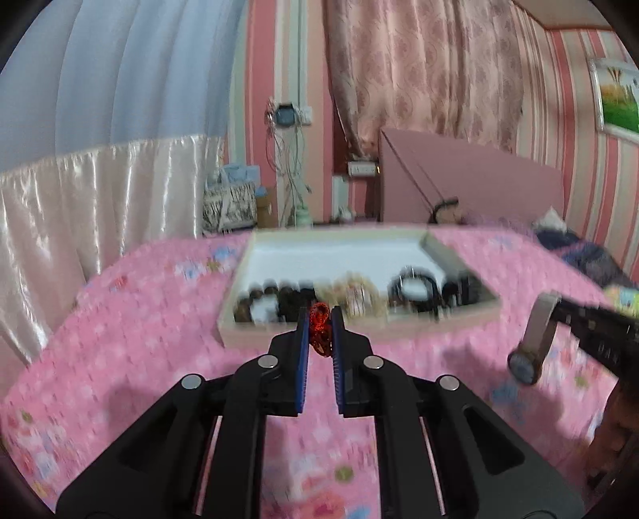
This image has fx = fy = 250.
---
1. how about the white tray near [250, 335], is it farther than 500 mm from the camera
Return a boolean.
False
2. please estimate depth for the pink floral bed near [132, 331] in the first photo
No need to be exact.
219 mm
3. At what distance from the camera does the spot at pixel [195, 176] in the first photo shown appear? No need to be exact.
617 mm
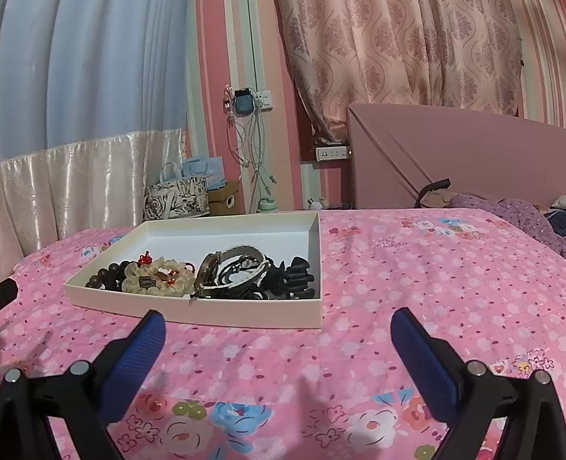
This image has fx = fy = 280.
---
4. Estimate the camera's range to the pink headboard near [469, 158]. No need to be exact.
1095 mm
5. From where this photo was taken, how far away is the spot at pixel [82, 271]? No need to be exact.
314 mm
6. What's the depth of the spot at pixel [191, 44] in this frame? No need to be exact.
1085 mm
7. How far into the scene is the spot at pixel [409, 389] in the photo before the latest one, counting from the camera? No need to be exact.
61 mm
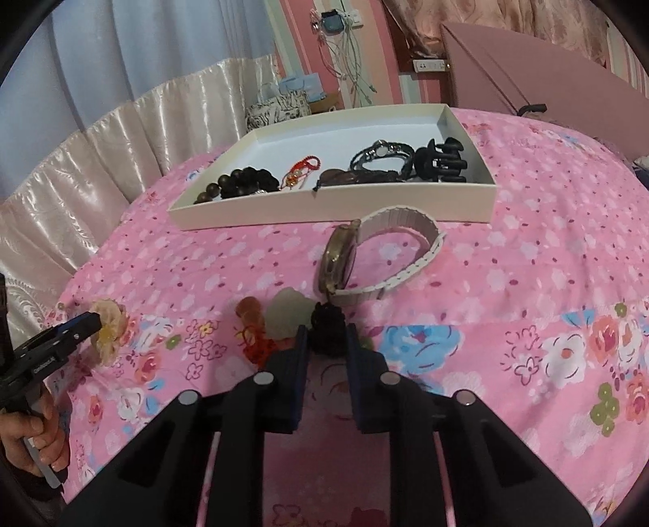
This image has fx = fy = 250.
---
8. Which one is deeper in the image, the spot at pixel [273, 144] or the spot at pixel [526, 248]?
The spot at pixel [273, 144]
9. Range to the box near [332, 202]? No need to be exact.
185 mm
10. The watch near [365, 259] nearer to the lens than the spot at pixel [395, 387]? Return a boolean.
False
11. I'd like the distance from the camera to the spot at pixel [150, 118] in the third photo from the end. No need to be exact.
414 mm
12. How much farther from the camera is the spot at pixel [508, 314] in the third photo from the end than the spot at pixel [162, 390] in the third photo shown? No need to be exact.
132 mm
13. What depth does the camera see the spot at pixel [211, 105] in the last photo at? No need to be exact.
578 mm
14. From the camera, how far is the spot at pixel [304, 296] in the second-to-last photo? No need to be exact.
269 mm
